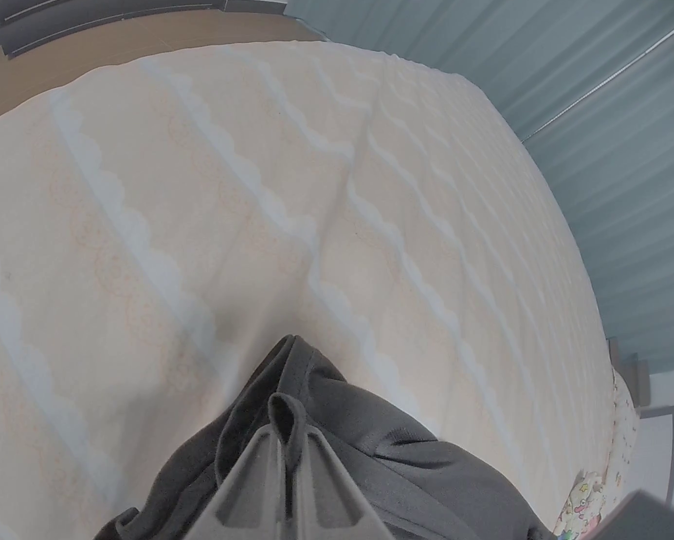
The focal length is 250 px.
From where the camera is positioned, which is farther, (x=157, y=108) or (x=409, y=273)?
(x=409, y=273)

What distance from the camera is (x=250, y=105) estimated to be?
170 millimetres

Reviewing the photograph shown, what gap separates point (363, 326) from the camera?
6.07 inches

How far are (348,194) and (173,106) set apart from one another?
0.461ft

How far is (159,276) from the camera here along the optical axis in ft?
0.33

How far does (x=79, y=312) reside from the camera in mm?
74

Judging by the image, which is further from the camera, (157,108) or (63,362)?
(157,108)

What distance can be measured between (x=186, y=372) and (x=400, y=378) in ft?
0.42

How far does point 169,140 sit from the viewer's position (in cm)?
12.6

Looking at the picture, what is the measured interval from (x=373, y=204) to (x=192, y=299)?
0.15m

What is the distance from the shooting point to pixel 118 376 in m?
0.08

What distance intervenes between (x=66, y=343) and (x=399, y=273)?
204mm

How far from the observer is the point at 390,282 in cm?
18.0

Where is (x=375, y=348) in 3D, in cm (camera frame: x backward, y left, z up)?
(-15.3, -2.5, -4.8)

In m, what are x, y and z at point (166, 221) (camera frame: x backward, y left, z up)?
(-0.112, 0.087, 0.028)

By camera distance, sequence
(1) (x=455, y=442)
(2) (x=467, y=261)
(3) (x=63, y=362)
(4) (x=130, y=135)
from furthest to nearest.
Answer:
(2) (x=467, y=261)
(1) (x=455, y=442)
(4) (x=130, y=135)
(3) (x=63, y=362)

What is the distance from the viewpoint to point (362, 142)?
0.743 feet

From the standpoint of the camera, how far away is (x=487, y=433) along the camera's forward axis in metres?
0.19

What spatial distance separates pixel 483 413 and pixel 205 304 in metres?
0.24

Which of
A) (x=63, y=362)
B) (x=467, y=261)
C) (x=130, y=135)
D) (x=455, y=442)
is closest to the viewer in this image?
(x=63, y=362)

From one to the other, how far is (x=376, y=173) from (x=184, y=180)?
158 mm

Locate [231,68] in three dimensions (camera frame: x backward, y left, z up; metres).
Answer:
(-0.174, 0.081, 0.176)
